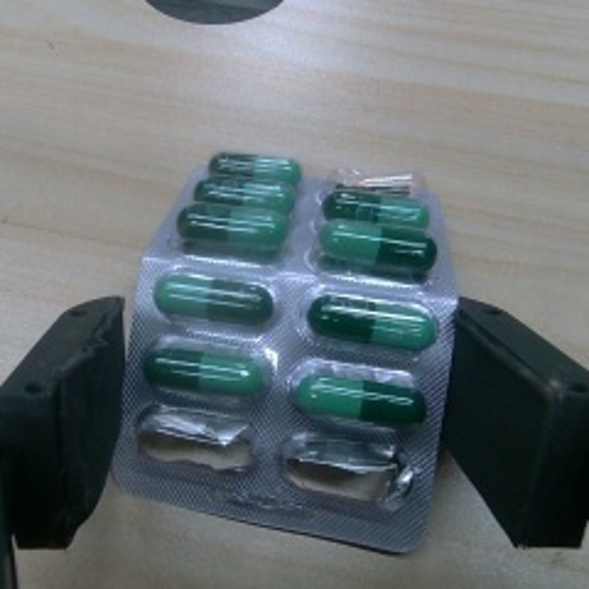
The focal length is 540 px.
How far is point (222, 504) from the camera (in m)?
0.086
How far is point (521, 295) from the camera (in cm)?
11.9
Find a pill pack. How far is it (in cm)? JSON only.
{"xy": [290, 349], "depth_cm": 8.4}
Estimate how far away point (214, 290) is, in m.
0.085
